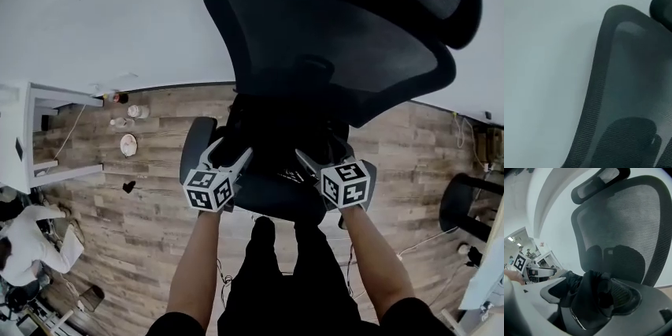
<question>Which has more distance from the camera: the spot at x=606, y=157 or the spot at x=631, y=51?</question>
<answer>The spot at x=631, y=51</answer>
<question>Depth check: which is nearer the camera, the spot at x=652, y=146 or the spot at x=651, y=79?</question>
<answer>The spot at x=652, y=146</answer>
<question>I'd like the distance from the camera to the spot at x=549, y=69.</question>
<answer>About 34.8 cm</answer>
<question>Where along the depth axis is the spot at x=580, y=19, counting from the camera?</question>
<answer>About 35.4 cm</answer>
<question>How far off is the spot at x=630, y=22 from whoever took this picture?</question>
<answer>About 33.0 cm</answer>
